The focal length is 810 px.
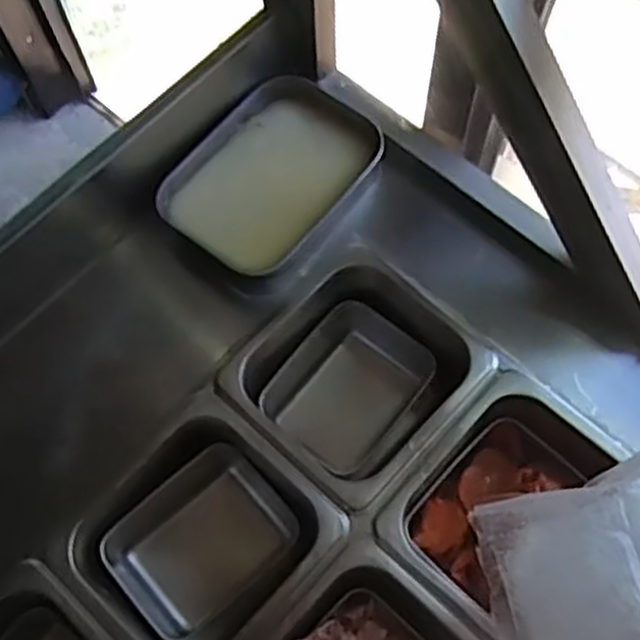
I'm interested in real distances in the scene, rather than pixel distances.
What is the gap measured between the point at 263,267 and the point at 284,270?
0.061 ft

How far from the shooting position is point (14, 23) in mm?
1498

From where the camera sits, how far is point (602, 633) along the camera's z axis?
1.466 feet

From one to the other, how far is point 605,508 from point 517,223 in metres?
0.270

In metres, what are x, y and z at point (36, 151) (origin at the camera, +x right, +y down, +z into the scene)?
(-0.605, -0.359, 1.725)

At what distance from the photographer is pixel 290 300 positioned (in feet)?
2.156

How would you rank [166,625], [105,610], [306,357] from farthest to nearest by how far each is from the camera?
[306,357] → [166,625] → [105,610]

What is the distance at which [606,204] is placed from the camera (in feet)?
1.871

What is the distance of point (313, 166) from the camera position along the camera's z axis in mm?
687

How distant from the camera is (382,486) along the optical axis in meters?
0.603

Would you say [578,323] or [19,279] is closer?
[578,323]

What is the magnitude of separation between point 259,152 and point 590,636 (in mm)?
450

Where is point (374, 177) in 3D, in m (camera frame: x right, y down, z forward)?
(0.047, -0.123, 0.700)

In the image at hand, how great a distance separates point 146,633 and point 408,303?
32.7cm

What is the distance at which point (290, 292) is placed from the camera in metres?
0.658

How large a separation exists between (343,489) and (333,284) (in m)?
0.168

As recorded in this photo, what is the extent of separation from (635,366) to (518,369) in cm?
9.6

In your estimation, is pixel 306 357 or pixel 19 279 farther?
pixel 19 279

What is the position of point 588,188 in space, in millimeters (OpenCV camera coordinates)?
(185, -91, 558)

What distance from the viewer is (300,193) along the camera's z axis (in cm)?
67.5

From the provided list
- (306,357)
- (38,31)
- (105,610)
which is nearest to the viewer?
(105,610)

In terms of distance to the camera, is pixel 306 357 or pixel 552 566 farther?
pixel 306 357

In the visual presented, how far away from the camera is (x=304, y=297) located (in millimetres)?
661
